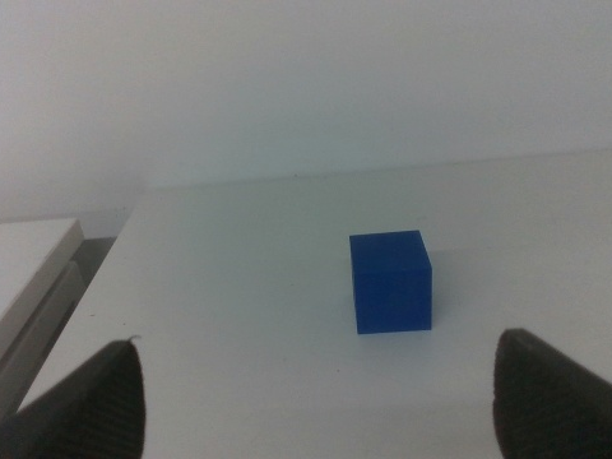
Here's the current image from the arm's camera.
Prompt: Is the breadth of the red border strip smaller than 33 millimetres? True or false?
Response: not in the image

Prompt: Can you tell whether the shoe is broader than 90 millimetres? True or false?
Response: not visible

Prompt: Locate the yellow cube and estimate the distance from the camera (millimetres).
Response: not in view

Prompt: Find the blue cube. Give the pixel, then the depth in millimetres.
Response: [390, 281], 373 millimetres

